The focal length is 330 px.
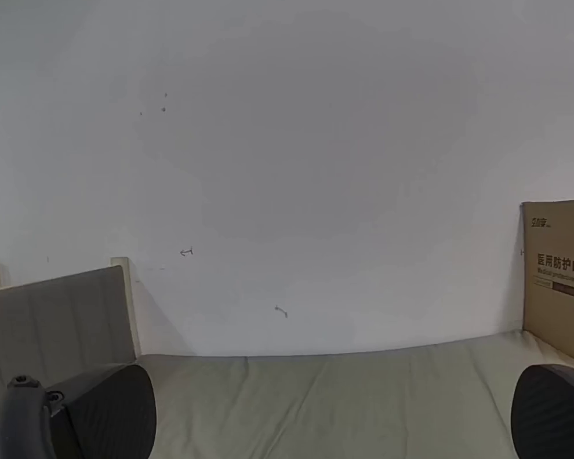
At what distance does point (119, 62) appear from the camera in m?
1.21

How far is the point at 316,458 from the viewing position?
21.96 inches

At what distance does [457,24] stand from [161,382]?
1.72 metres

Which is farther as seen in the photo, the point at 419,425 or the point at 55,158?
the point at 55,158

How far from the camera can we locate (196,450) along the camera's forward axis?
60.1 cm

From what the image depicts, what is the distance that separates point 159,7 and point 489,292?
1822 mm

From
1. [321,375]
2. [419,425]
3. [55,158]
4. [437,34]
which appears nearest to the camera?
[419,425]

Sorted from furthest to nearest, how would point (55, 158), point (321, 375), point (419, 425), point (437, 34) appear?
1. point (55, 158)
2. point (437, 34)
3. point (321, 375)
4. point (419, 425)

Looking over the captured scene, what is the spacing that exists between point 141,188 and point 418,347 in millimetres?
1188

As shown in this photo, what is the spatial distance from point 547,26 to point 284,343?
5.885 feet

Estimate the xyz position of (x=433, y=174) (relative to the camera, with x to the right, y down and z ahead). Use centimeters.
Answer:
(51.9, -19.8, 108.4)

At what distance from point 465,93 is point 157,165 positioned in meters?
1.21

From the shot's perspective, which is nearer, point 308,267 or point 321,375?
point 321,375

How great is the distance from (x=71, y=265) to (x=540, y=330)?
1.89 metres

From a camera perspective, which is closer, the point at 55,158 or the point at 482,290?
the point at 482,290

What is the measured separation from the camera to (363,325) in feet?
3.69

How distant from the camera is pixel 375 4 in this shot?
1086mm

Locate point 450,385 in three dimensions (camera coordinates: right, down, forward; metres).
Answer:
(0.429, 0.434, 0.758)

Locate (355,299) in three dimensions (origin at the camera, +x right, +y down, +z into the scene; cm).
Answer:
(23.5, 24.8, 112.5)

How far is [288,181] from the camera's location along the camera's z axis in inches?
44.98

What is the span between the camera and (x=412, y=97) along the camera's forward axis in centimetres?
108.4

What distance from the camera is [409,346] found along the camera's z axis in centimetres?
110.3

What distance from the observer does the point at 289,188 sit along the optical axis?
114.3 cm
